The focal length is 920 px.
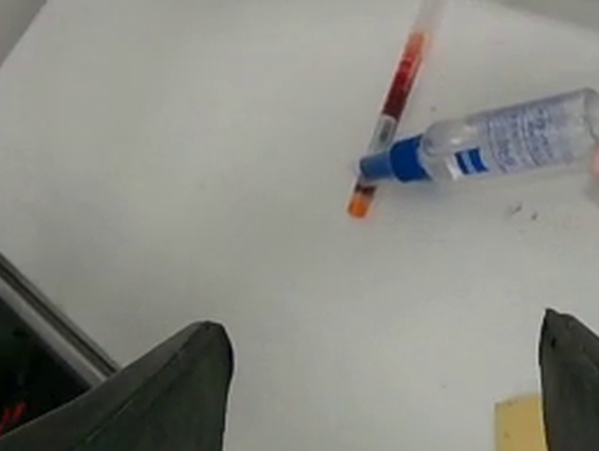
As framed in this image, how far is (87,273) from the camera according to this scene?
617 mm

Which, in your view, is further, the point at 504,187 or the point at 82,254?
the point at 82,254

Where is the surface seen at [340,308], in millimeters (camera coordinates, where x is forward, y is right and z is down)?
(471, 22, 42)

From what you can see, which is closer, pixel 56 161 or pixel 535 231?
pixel 535 231

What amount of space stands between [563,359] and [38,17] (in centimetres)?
77.1

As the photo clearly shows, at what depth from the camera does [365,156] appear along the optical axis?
481 mm

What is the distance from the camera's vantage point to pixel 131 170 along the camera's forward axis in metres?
0.64

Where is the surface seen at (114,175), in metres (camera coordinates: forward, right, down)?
(0.645, -0.124, -0.034)

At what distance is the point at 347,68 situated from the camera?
21.58 inches

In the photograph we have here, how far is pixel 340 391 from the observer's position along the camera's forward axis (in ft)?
1.47

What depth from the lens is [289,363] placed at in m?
0.48

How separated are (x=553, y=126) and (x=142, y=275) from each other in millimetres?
284

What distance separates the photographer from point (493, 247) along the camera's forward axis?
43.0cm

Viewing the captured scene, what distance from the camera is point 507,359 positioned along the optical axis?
0.40 m

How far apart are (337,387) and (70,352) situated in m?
0.21

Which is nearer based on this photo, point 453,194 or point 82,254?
point 453,194

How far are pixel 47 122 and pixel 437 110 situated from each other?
0.36m

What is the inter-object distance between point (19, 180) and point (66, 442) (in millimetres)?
653

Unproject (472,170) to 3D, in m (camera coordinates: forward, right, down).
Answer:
(0.434, 0.083, -0.026)

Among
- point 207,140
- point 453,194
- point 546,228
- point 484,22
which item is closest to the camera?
point 546,228

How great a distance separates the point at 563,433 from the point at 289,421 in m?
0.35

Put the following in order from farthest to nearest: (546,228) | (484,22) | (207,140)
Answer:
(207,140) > (484,22) > (546,228)

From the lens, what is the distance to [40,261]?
65.4cm
